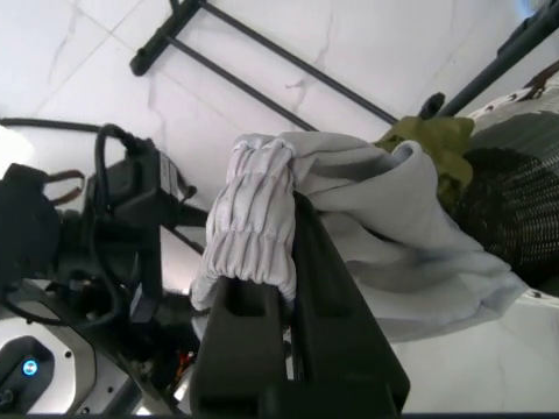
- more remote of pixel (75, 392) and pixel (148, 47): Pixel (148, 47).
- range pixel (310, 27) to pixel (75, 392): 1.03 meters.
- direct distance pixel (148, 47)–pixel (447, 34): 0.83 meters.
